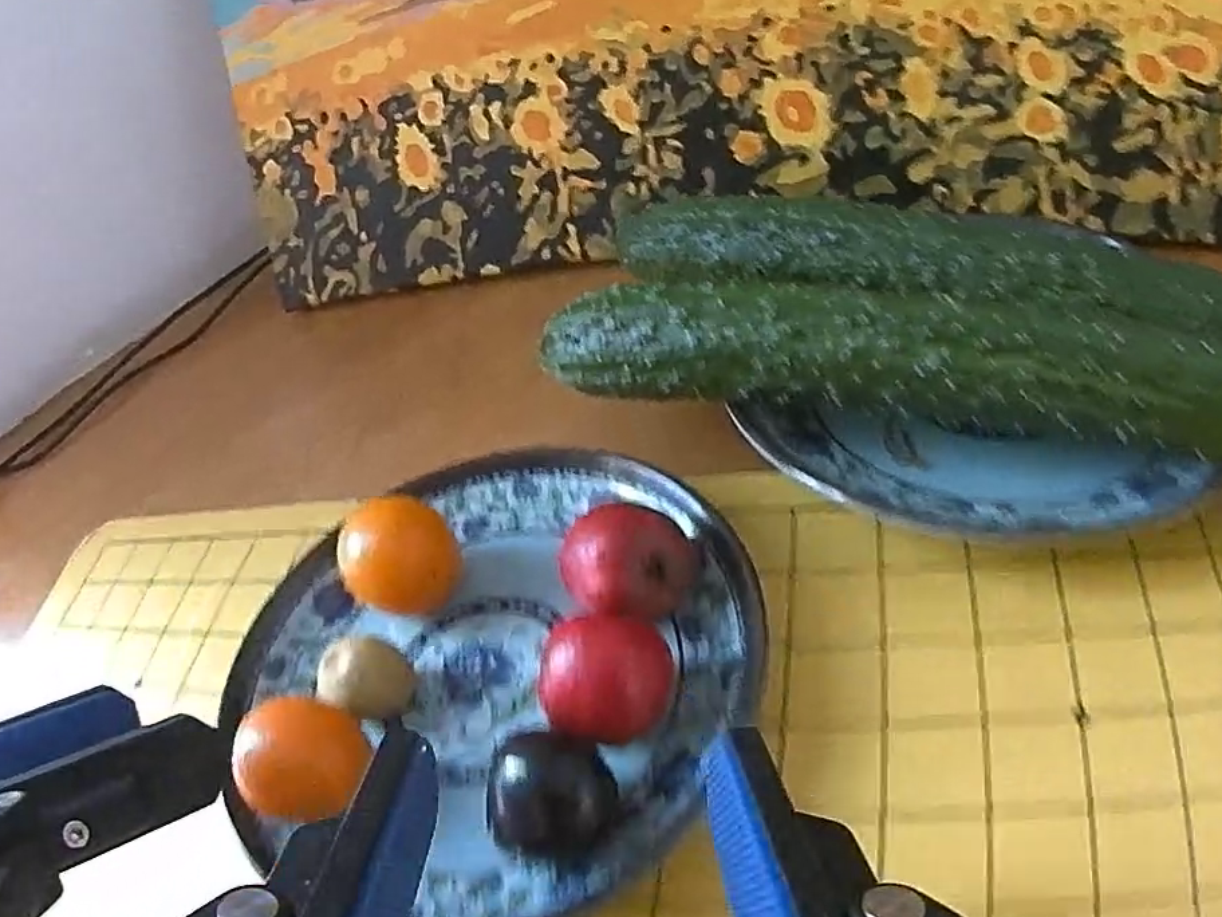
Operator: If the small brown fruit near column 365, row 675 gets towed away from the middle of the image, which side goes last, left or right?
Robot: right
Operator: Which side of the frame, left or right, would you cut away to lose the dark plum near column 552, row 792 while keeping the small brown fruit near column 365, row 675?
Robot: right
